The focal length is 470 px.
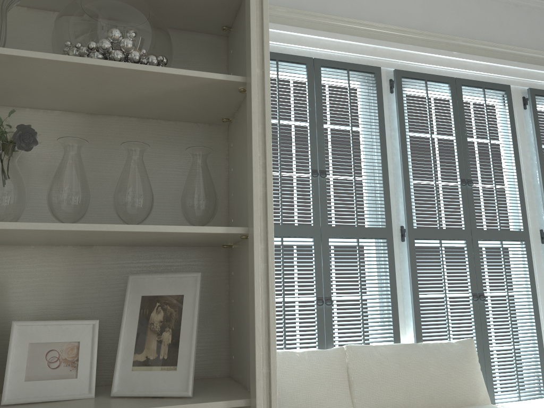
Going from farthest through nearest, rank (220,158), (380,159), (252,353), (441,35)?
1. (441,35)
2. (380,159)
3. (220,158)
4. (252,353)

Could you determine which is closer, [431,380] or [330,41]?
[431,380]

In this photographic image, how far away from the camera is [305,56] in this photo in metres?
2.69

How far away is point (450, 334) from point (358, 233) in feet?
2.76

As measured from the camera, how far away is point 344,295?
2457mm

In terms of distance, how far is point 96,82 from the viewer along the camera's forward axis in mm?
1244

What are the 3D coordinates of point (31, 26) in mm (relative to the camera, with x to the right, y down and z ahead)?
(-740, -546, 1447)

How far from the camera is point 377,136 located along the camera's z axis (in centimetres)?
276

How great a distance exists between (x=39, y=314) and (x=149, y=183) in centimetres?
48

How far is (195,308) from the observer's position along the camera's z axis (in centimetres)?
121

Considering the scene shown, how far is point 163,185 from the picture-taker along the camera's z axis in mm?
1477

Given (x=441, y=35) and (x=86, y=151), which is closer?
(x=86, y=151)

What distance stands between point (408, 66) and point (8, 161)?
240cm

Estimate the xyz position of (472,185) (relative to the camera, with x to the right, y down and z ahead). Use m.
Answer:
(1.20, -0.11, 2.82)

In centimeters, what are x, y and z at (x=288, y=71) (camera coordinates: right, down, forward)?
(9, -75, 268)

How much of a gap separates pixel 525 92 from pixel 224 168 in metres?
2.57

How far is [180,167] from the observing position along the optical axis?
1505 millimetres

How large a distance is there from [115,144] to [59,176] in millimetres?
277

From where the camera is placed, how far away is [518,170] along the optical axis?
2963 millimetres

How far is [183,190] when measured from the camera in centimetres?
132

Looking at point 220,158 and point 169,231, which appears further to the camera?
point 220,158

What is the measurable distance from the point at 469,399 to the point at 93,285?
1975 mm

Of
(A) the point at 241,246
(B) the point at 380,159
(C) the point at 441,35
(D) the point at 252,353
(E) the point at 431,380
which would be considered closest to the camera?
(D) the point at 252,353
